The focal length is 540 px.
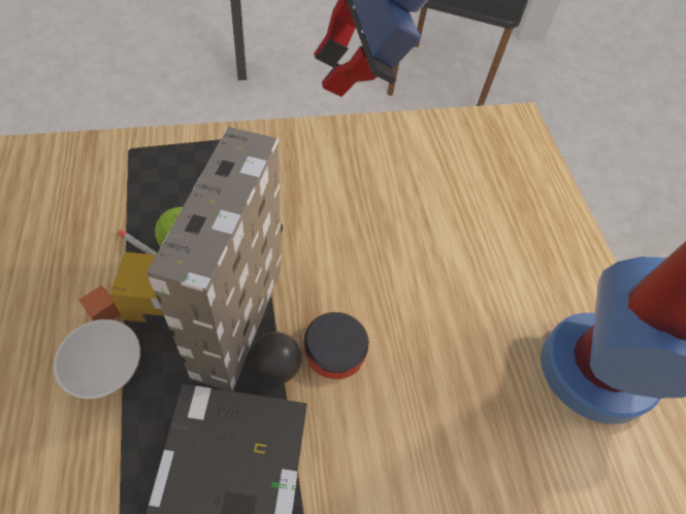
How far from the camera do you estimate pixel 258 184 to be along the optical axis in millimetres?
546

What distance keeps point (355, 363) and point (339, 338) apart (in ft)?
0.126

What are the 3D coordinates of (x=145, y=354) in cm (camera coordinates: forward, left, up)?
(70.3, 26.4, -13.1)

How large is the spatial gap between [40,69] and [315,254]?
85.79 inches

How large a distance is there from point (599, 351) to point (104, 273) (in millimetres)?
650

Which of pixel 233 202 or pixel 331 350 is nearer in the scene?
pixel 233 202

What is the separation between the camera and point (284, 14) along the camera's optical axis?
8.794 feet

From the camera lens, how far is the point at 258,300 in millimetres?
692

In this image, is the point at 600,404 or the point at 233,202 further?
the point at 600,404

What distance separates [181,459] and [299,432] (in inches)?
5.55

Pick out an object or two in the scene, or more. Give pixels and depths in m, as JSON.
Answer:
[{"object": "box", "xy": [223, 258], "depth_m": 0.492}, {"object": "can", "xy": [335, 345], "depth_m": 0.699}, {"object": "block", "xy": [99, 305], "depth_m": 0.699}, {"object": "ball", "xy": [275, 357], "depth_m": 0.650}]

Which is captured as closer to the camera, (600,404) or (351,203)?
(600,404)

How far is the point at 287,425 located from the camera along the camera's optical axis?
644 mm

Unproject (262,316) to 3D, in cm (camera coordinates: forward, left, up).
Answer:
(74.8, 11.3, -8.4)

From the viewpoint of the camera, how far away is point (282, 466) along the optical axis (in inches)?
24.34

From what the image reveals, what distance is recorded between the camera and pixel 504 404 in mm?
713

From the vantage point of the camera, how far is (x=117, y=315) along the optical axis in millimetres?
728

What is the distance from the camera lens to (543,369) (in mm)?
738
